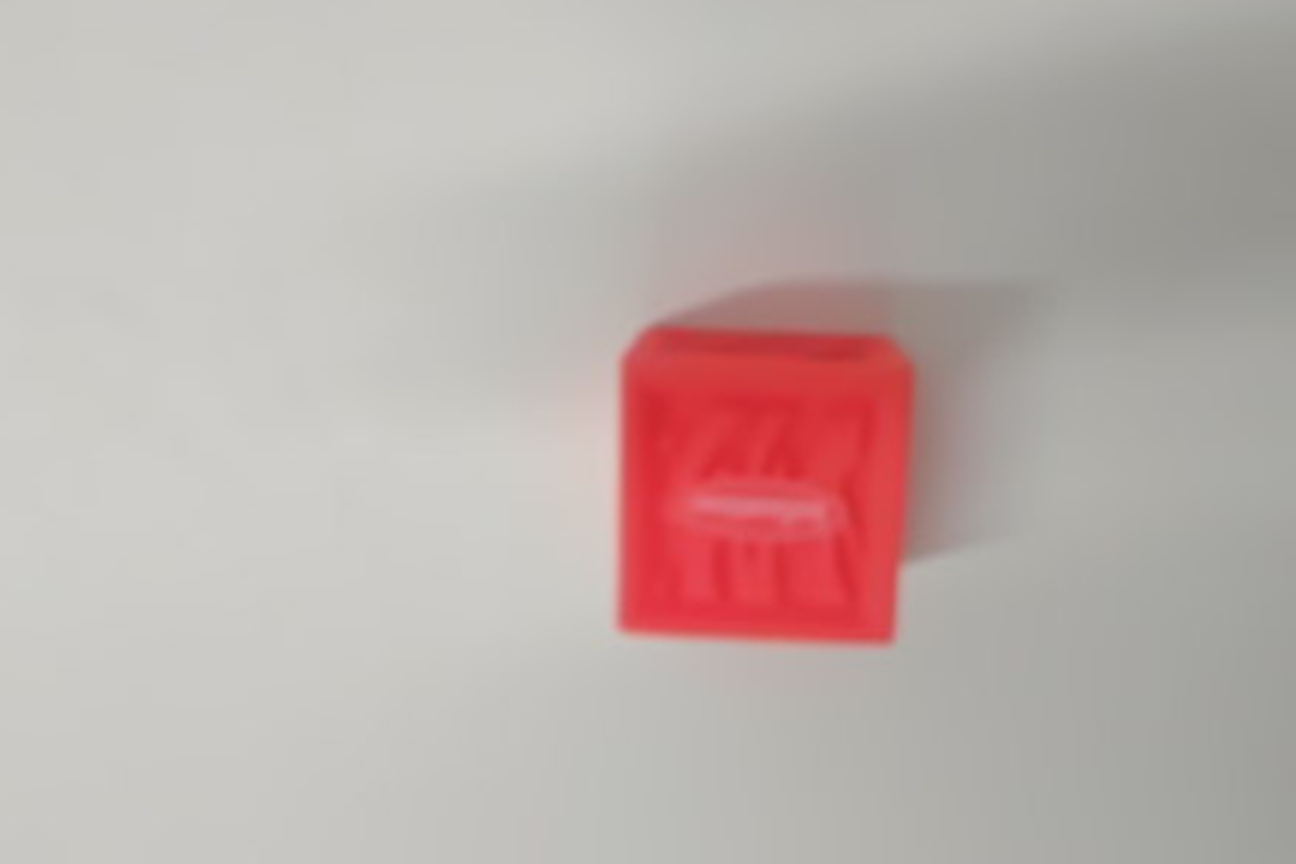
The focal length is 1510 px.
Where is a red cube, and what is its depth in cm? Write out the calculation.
Pixel: (767, 439)
Edge pixels: (626, 478), (903, 491)
Size in pixels = √((903 - 626)² + (491 - 478)²) = 277 px
Physical size ≈ 5.2 cm
Distance = focal length · physical size / size in pixels = 1510 · 5.2 / 277 = 28.3 cm
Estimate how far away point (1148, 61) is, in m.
0.309
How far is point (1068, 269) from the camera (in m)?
0.321
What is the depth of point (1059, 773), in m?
0.354
